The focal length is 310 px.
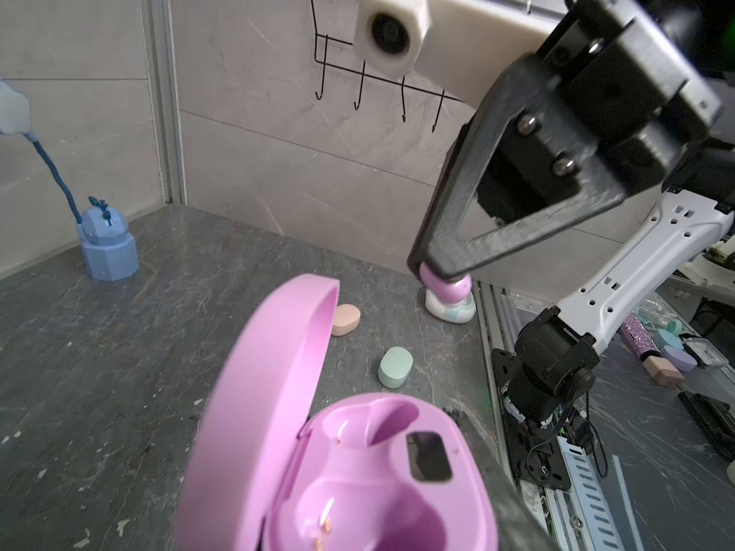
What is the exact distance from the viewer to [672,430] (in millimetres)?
471

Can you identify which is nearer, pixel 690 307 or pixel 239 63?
pixel 239 63

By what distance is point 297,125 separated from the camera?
2.089ft

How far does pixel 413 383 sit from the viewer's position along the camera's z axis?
450mm

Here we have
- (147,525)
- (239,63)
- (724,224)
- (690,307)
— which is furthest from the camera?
(690,307)

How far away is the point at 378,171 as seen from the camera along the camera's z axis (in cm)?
64.5

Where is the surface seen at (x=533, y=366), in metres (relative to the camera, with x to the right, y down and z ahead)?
(0.208, 0.105, 0.377)

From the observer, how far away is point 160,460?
1.049 ft

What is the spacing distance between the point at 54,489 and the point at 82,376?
4.59 inches

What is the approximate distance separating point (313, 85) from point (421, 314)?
0.46m

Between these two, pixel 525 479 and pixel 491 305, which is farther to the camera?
pixel 491 305

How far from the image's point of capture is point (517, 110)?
0.370ft

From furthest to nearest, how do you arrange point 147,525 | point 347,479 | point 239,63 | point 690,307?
point 690,307
point 239,63
point 147,525
point 347,479

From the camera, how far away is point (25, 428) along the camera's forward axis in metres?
0.32

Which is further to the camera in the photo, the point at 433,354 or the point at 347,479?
the point at 433,354

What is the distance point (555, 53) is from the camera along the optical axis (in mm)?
114

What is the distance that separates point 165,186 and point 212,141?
6.18 inches

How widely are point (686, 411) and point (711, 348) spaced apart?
9.76 inches

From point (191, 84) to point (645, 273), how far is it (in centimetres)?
83.0

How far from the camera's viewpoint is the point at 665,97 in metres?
0.10

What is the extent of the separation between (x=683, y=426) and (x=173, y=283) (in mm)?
852

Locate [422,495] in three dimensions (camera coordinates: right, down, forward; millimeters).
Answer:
(10, 38, 58)

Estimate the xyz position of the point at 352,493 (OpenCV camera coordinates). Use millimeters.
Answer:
(-3, 40, 63)
